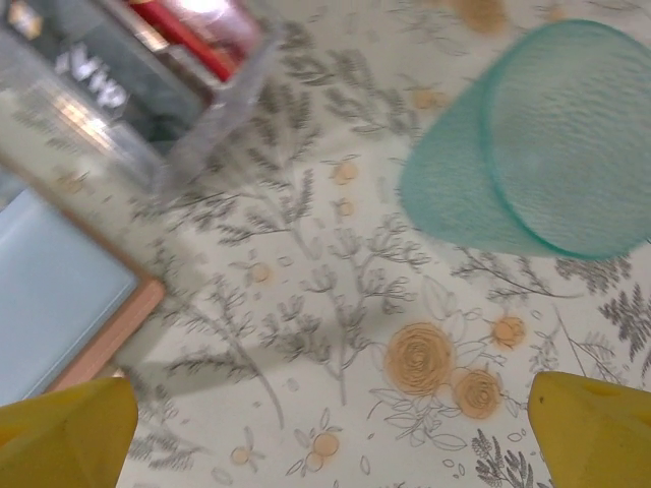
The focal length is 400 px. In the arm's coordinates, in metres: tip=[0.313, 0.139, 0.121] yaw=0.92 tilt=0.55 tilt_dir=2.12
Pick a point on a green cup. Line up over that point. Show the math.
Green cup: at (530, 142)
Spot straight below the gripper: (283, 330)
Error right in the picture: about 0.104 m
Error up in the picture: about 0.084 m
Picture right, in the arm's axes = (cos(yaw), sin(yaw)) = (cos(0.92), sin(0.92)) = (0.606, 0.796)
Picture up, in the arm's axes = (-sin(yaw), cos(yaw)) = (-0.796, 0.606)
Move = error right * picture right + error up * picture up = 0.104 * (0.606, 0.796) + 0.084 * (-0.796, 0.606) = (-0.004, 0.134) m
Target = tip + move = (0.313, 0.139) + (-0.004, 0.134) = (0.309, 0.273) m
Length of the move = sqrt((-0.004)^2 + 0.134^2) = 0.134 m
Already lined up (within 0.02 m)? 0.134 >= 0.02, so no
